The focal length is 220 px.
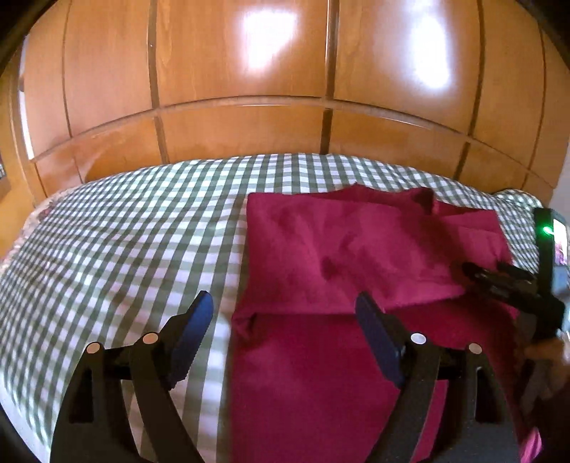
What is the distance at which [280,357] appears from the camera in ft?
0.55

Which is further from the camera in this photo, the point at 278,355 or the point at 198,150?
the point at 198,150

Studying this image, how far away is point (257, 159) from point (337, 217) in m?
0.25

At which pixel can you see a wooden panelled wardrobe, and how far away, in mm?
(249, 107), 396 mm

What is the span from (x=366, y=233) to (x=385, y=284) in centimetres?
6.9

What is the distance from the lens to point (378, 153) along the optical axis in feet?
1.45

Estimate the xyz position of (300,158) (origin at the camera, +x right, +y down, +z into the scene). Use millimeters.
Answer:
(40, -154, 423)

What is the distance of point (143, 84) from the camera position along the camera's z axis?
33.8cm

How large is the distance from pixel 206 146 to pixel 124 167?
27.5 centimetres

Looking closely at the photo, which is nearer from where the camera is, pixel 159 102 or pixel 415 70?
pixel 415 70

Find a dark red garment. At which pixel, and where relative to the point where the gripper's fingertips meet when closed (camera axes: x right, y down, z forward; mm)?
(342, 256), offset (66, -10, 96)

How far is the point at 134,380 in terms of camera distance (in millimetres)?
45

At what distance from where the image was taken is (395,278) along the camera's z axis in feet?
0.66

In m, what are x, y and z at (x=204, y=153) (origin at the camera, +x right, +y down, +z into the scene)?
(-0.181, -0.191, 0.468)

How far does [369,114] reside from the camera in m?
0.38

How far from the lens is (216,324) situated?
20.0 centimetres

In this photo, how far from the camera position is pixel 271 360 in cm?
16.4

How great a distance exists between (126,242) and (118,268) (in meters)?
0.06

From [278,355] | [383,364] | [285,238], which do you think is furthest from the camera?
[285,238]

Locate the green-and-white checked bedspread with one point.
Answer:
[118, 242]
